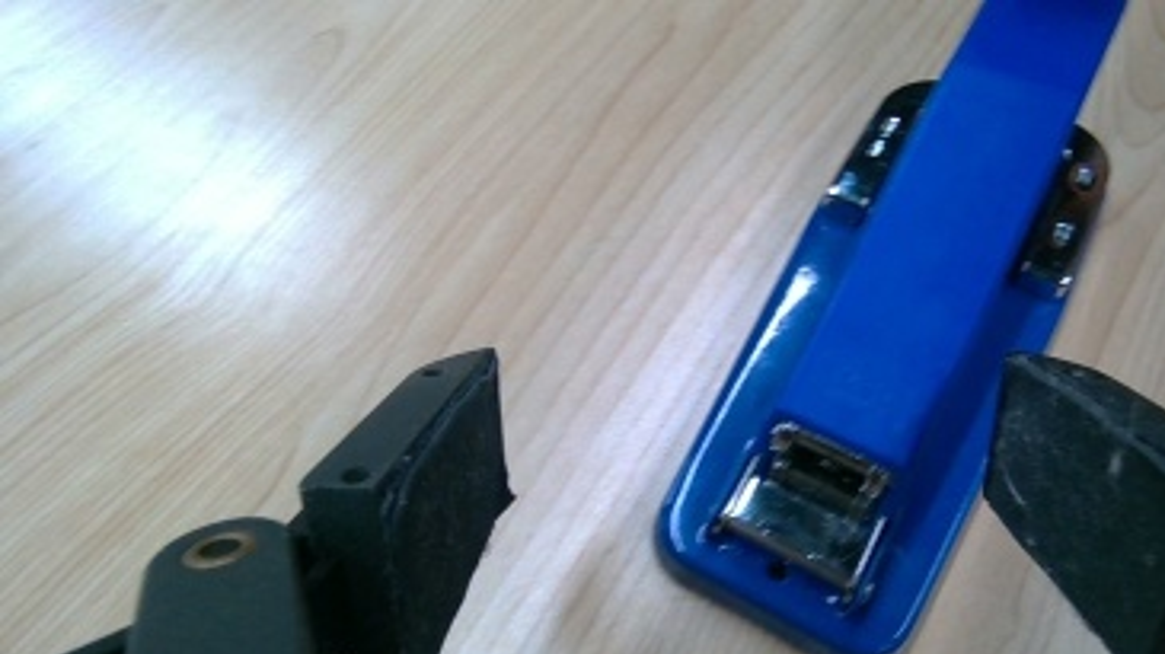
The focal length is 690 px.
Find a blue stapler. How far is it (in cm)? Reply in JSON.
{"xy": [825, 486], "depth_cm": 11.3}
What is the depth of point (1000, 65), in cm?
12.2
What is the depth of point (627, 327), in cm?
15.6
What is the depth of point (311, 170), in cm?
18.4
